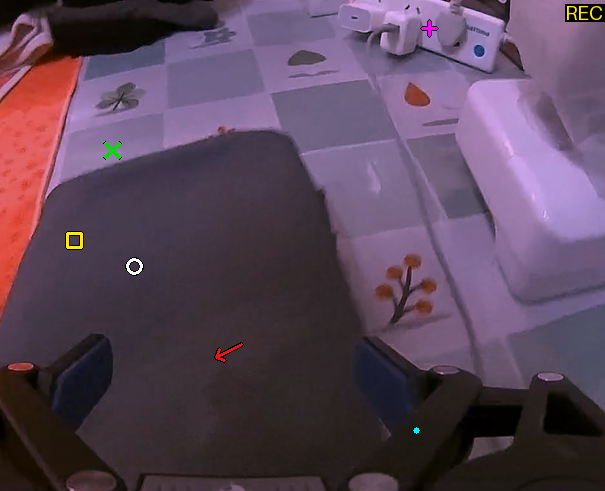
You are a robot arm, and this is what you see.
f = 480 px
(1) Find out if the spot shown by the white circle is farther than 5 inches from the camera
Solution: Yes
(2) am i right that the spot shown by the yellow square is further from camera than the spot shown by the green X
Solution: No
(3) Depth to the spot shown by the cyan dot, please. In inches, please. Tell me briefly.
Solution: 2.9 inches, roughly.
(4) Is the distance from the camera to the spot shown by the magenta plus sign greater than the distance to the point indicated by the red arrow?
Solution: Yes
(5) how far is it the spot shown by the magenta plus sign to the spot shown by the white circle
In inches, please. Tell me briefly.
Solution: approx 16.2 inches
